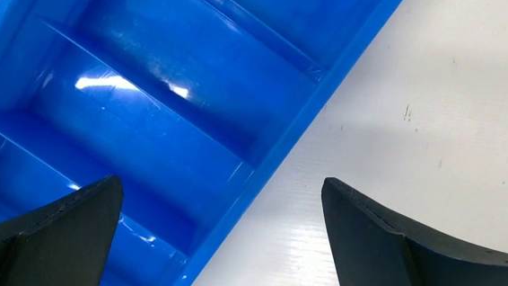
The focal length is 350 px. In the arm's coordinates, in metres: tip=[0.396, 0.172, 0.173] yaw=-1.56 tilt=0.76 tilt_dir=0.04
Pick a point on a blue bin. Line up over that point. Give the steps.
Blue bin: at (167, 58)
Going straight down, the gripper lands at: (231, 147)
Offset right in the picture ≈ -0.054 m
Offset up in the picture ≈ 0.069 m
Picture right, in the arm's axes = (cos(yaw), sin(yaw)) = (cos(-1.56), sin(-1.56)) = (0.011, -1.000)
Picture up, in the arm's axes = (-sin(yaw), cos(yaw)) = (1.000, 0.011)
Move = offset right · picture right + offset up · picture up = -0.054 · (0.011, -1.000) + 0.069 · (1.000, 0.011) = (0.068, 0.055) m
New position = tip + move = (0.396, 0.172) + (0.068, 0.055) = (0.464, 0.227) m
Distance to move = √(0.068² + 0.055²) = 0.087 m
Lined up before moving (within 0.02 m)? 0.087 ≥ 0.02, so no
